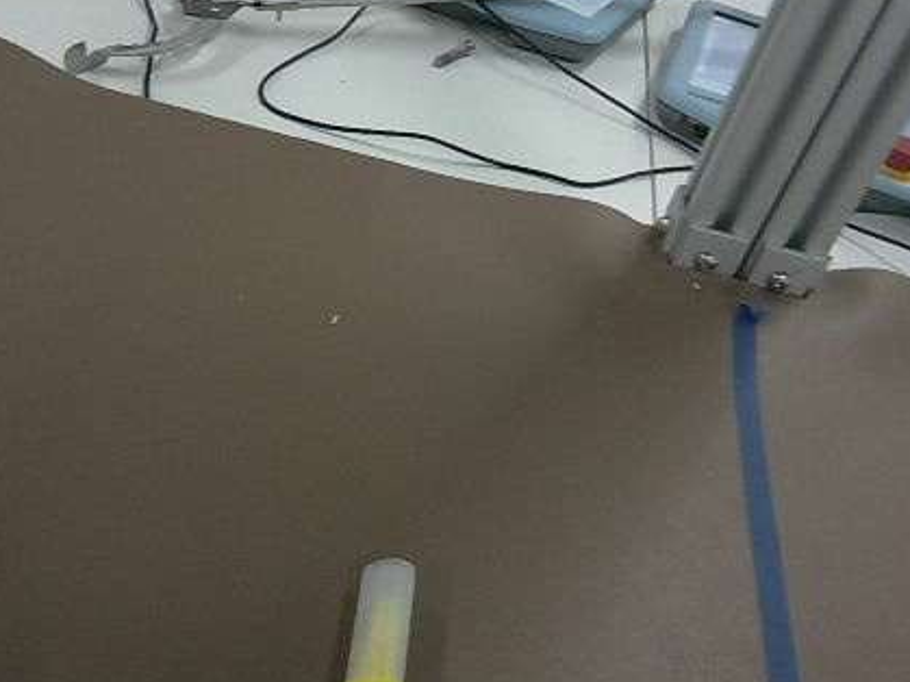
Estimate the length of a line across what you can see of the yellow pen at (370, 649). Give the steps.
Real size ≈ 1.5 cm
Edge pixels: (350, 647), (406, 653)
Apparent size = √((406 − 350)² + (653 − 647)²) = 56 px
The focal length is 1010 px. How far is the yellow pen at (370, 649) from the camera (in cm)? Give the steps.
Distance = focal length × real size / apparent size = 1010 × 1.5 / 56 = 27.1 cm
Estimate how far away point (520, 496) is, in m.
0.33
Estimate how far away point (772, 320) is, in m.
0.43
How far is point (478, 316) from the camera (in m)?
0.39
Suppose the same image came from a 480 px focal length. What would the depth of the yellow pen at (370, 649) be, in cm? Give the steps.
Distance = focal length × real size / apparent size = 480 × 1.5 / 56 = 12.9 cm
